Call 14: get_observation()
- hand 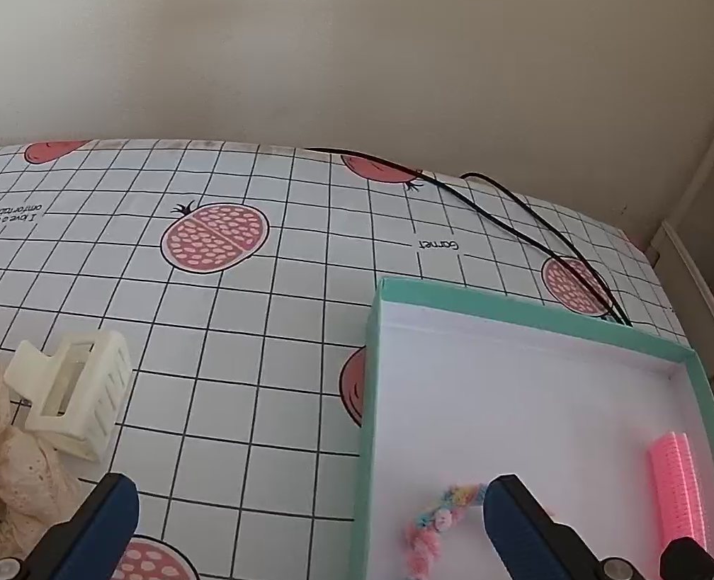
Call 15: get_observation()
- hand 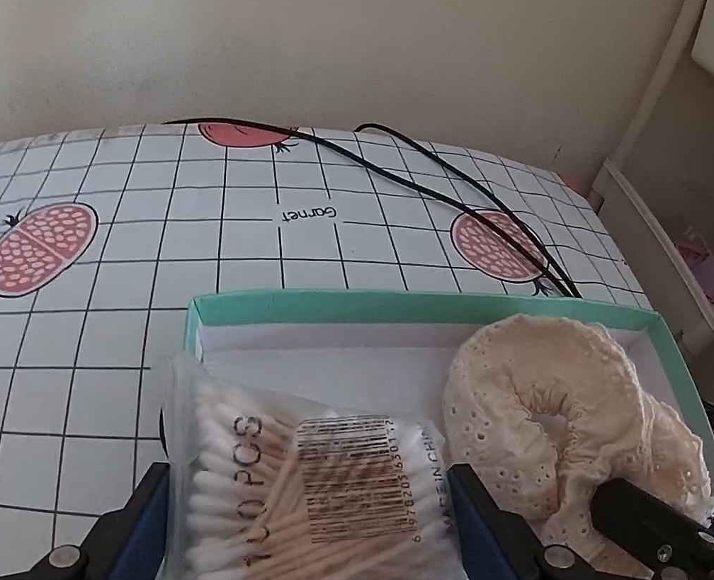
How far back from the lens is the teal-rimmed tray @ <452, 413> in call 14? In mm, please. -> 194 millimeters
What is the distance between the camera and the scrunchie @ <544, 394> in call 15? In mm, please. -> 148 millimeters
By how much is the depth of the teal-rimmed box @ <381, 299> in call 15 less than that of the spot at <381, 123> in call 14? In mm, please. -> 240 millimeters
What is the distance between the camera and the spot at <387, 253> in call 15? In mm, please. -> 222 millimeters
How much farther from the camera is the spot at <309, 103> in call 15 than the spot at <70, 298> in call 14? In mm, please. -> 143 millimeters
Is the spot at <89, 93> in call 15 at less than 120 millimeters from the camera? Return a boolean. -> False
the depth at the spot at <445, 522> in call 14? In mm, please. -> 148 millimeters
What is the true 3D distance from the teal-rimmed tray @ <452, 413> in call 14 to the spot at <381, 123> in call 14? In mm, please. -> 301 millimeters
